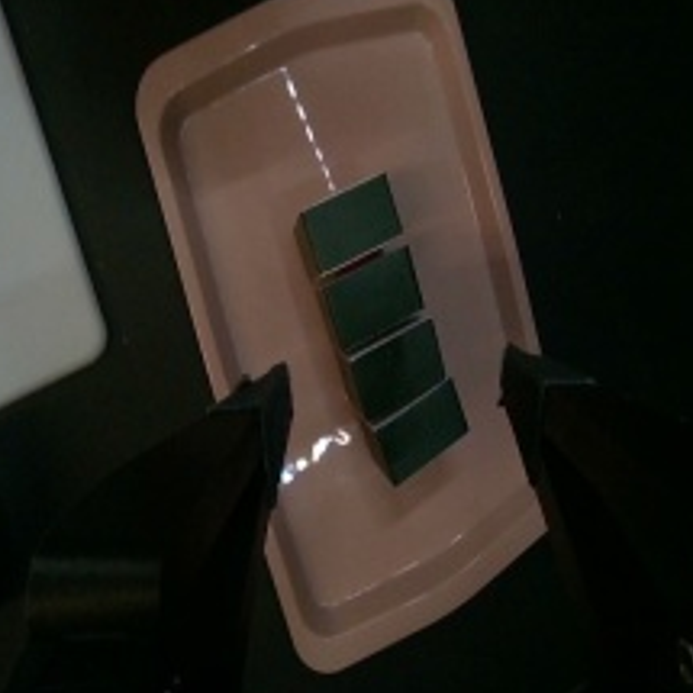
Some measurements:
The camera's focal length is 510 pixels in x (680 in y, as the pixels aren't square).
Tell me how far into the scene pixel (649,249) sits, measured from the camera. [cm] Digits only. 28.0
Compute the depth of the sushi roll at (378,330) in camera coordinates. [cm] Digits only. 22.0
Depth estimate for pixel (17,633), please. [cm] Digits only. 22.2
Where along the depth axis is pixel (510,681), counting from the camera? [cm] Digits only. 26.9
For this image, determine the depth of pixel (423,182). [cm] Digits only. 25.3
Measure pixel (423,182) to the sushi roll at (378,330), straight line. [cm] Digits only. 7.1
